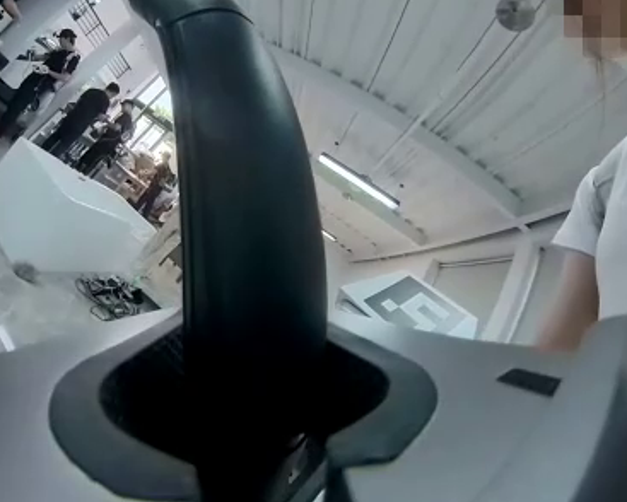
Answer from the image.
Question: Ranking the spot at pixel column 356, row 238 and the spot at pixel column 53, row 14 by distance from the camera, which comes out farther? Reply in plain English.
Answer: Farther: the spot at pixel column 356, row 238

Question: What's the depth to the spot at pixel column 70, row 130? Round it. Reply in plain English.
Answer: I'd say 2.0 m.

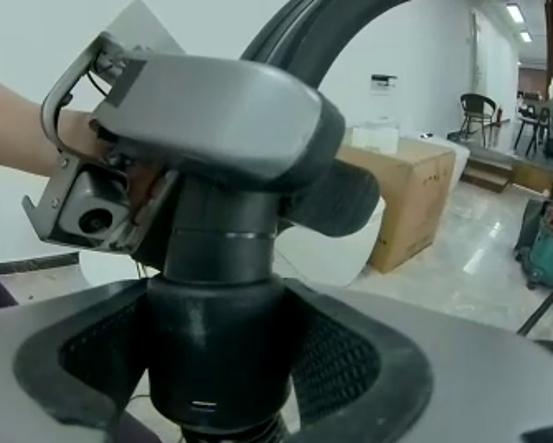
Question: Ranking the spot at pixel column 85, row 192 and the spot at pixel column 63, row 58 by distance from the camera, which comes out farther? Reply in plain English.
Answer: Farther: the spot at pixel column 63, row 58

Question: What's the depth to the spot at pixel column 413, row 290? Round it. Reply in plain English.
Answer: I'd say 1.4 m.

